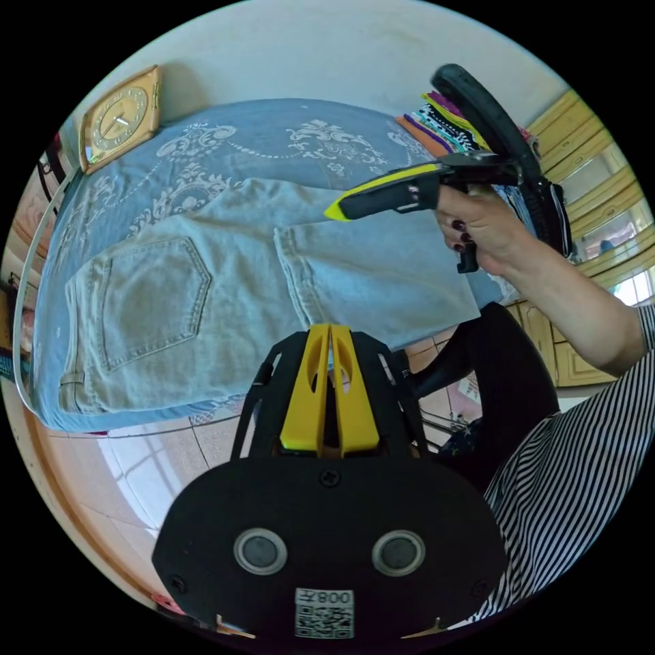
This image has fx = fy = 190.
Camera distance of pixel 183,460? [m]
1.103 m, roughly.
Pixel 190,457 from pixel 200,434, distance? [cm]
Estimated: 25.6 cm.
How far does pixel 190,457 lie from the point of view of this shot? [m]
The camera is 1.129 m from pixel 190,457.
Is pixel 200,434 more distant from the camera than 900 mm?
Yes
